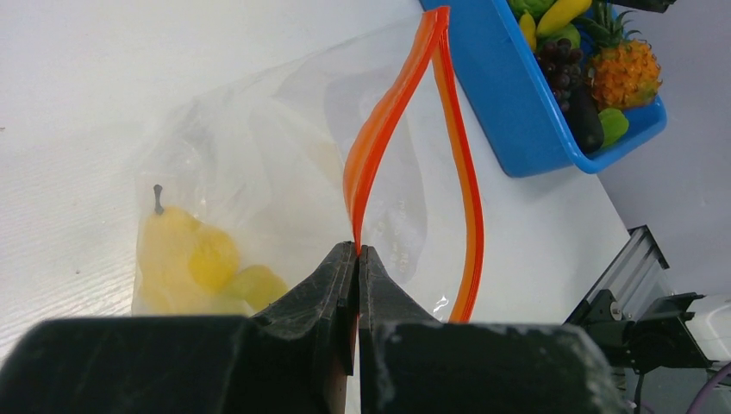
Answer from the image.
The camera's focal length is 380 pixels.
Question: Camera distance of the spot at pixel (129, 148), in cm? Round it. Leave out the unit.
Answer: 33

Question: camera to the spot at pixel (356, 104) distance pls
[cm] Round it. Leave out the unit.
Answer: 46

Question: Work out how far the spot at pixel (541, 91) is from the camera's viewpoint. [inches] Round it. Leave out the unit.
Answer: 17

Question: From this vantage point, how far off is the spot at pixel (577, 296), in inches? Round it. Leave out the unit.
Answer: 23

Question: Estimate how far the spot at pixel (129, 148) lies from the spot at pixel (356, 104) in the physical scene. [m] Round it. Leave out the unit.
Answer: 0.25

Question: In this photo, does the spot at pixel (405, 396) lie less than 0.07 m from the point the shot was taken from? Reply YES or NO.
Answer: YES.

